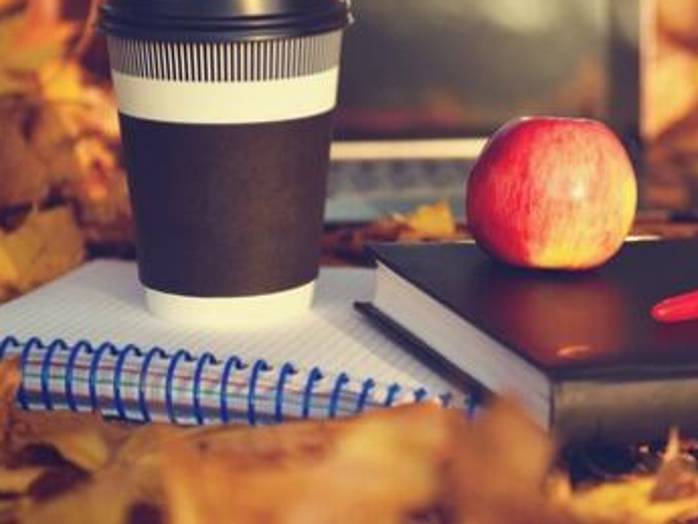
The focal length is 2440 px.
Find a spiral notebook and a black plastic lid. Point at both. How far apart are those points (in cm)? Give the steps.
Spiral notebook: at (185, 361), depth ~ 81.5 cm
Black plastic lid: at (225, 5), depth ~ 83.4 cm
Difference in the image plane ~ 12.1 cm
Depth difference = 83.4 - 81.5 = 1.9 cm
Straight-line distance = sqrt(difference in the image plane**2 + depth difference**2) = sqrt(12.1**2 + 1.9**2) = 12.2 cm
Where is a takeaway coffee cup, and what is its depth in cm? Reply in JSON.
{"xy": [225, 132], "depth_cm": 85.5}
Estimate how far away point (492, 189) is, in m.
0.878
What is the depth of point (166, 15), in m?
0.837
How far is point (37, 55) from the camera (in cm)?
115.6
